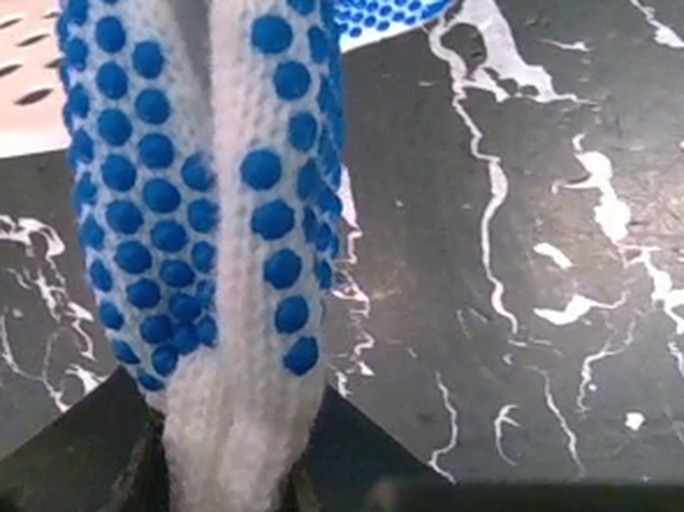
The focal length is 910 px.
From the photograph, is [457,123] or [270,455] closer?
[270,455]

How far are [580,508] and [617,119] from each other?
0.216 meters

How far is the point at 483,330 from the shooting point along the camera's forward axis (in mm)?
285

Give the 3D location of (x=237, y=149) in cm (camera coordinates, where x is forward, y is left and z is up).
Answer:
(8.6, 1.0, 1.0)

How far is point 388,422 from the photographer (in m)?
0.315

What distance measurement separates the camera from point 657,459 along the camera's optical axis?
1.005 feet

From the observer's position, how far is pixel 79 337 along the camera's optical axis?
1.028 feet

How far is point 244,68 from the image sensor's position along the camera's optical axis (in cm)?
8.5

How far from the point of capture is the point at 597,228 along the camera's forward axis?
258 millimetres

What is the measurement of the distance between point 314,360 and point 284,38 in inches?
1.26

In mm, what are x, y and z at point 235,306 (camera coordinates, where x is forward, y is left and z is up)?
(88, 10, -5)

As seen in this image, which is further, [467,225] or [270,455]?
[467,225]

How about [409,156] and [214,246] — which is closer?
[214,246]

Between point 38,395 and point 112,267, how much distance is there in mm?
262

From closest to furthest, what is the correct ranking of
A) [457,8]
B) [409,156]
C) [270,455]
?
[270,455] → [457,8] → [409,156]

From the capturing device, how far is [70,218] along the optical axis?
0.282 m

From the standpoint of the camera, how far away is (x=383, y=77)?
0.239 meters

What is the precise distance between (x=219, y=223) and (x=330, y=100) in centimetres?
1.6

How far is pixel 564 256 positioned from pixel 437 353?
0.173ft

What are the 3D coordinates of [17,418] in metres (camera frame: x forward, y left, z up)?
(0.345, 0.127, -0.064)

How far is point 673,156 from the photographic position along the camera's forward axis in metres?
0.242

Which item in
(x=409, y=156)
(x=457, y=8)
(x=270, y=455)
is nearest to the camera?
(x=270, y=455)

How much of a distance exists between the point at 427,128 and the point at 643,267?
0.238ft
